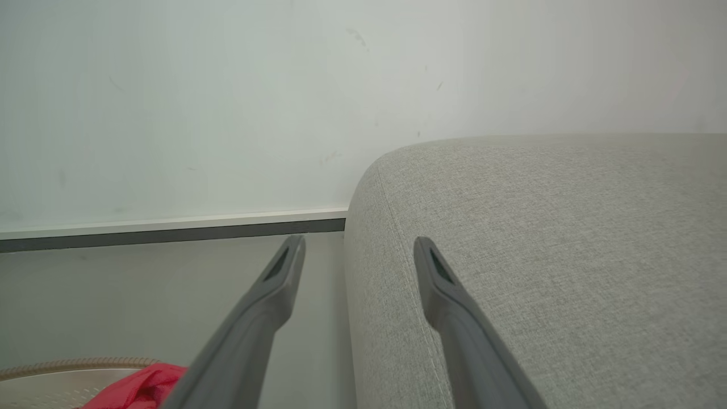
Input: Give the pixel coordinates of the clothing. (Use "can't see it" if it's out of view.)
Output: 142,387
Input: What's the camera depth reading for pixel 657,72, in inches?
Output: 21.3 inches.
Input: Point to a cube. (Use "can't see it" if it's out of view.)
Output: can't see it
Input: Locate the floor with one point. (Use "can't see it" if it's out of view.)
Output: 113,295
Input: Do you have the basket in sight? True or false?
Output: True.
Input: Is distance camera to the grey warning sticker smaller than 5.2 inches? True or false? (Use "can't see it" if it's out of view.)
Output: can't see it
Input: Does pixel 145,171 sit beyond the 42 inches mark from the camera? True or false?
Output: False.
